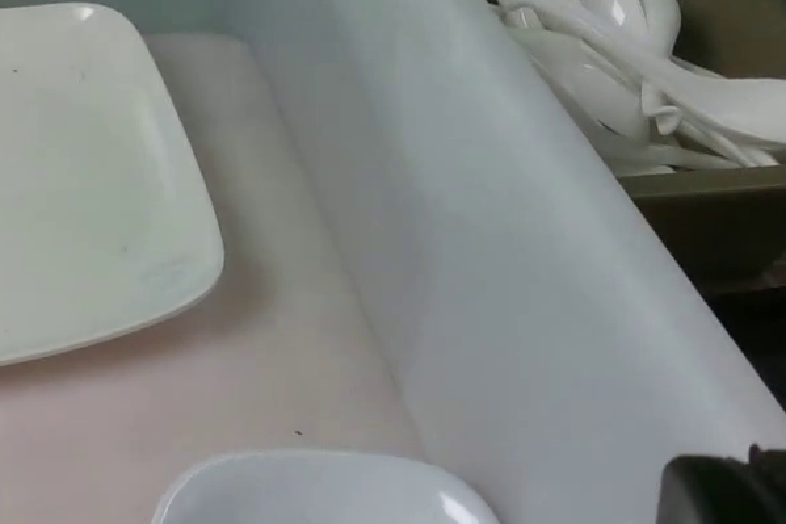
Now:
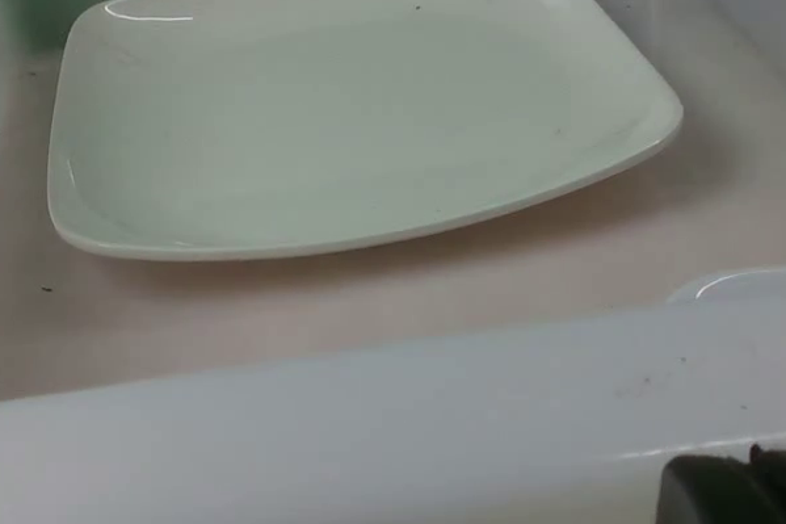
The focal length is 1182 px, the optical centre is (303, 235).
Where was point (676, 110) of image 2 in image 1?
[220, 257]
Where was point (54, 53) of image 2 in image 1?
out of view
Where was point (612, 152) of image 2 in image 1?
[162, 292]
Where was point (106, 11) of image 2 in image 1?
out of view
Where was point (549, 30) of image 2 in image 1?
[131, 123]
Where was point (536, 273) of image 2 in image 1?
[82, 406]
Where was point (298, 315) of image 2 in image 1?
out of view
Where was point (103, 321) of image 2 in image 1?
out of view
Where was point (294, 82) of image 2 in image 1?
out of view
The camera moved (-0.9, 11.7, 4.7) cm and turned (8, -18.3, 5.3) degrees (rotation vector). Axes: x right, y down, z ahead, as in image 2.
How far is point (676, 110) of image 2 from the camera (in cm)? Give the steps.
In image 1: (220, 257)
Lens distortion: small
Corrected for the turn = (220, 257) rotated by (-8, 18.3, -5.3) degrees = (616, 418)
Shift in y = 418 - 110 = 308 px
Pixels from centre = 418 - 235 = 183 px
Depth = (focal length * move down - pixels from centre * move ahead) / shift = (1182 * 11.7 - 183 * 4.7) / 308 = (13829.4 - 860.1) / 308 = 12969.3 / 308 = 42.1 cm
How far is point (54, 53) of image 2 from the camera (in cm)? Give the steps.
In image 1: out of view, so can't triangulate
Depth: about 60.6 cm
